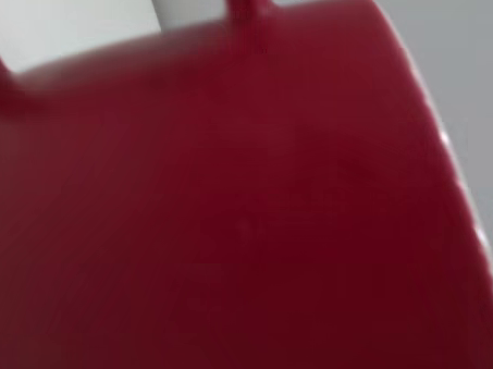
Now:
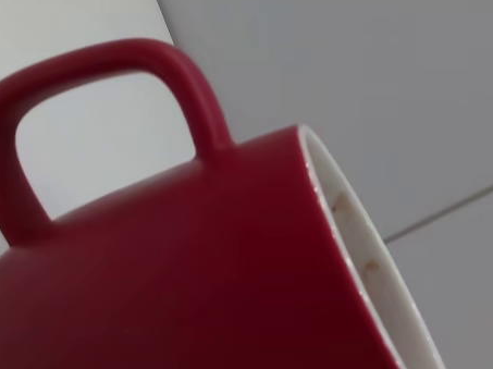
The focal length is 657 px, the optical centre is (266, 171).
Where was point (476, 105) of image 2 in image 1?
out of view
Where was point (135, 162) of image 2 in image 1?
out of view
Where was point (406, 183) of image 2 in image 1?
out of view
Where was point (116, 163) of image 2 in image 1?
out of view
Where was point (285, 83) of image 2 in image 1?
out of view
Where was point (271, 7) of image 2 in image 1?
out of view
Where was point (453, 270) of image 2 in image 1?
out of view
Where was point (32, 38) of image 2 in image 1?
out of view
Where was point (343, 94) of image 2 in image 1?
out of view
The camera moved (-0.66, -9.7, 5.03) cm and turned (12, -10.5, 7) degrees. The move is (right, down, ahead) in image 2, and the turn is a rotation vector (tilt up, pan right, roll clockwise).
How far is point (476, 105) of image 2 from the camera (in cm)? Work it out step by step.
Match in image 1: out of view, so can't triangulate
Depth by eye: about 39.2 cm
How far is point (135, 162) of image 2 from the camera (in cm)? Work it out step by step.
Match in image 1: out of view, so can't triangulate
Depth by eye: about 30.5 cm
